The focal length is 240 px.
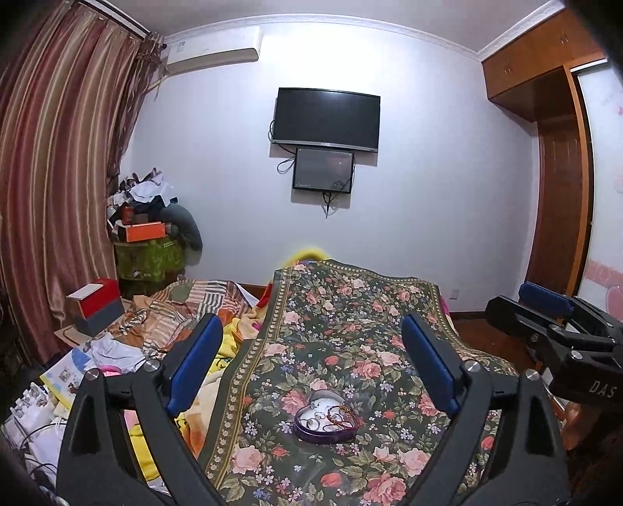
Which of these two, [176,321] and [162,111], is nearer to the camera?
[176,321]

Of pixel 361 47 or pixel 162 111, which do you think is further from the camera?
pixel 162 111

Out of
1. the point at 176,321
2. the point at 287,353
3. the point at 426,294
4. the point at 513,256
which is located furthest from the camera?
the point at 513,256

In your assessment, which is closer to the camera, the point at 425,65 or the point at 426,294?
the point at 426,294

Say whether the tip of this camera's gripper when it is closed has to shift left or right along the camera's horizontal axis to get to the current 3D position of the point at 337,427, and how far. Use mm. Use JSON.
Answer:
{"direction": "right", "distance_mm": 38}

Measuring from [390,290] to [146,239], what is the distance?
146.0 cm

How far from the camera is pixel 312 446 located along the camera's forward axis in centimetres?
27.1

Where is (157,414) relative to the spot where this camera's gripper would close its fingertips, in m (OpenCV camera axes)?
(-0.048, 0.016, -0.081)

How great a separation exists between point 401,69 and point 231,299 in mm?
2054

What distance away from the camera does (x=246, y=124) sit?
1560 mm

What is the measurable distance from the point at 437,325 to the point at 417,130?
1.424 meters

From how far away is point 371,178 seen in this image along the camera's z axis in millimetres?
1631

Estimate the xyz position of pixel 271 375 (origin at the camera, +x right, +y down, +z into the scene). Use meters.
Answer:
(-0.081, 0.244, 0.420)

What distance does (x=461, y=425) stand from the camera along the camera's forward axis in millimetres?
47

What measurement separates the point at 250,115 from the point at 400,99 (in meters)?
1.149

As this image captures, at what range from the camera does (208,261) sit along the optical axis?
179.9 cm

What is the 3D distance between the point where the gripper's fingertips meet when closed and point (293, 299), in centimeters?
70.4

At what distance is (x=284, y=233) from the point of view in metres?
1.740

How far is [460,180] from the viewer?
1.602m

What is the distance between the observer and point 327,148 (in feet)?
5.042

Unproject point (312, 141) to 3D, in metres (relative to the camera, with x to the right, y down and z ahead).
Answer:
(-0.003, -0.749, 1.521)

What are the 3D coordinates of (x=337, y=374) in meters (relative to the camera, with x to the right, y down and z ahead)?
(0.051, 0.249, 0.437)

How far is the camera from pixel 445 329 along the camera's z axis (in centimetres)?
83.7

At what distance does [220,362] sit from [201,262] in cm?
145.9

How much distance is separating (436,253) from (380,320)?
125.0 centimetres

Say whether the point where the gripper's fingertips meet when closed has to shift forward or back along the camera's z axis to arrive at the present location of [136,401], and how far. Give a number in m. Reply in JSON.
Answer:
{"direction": "back", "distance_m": 0.079}

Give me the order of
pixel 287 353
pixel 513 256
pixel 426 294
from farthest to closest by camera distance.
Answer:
pixel 513 256 → pixel 426 294 → pixel 287 353
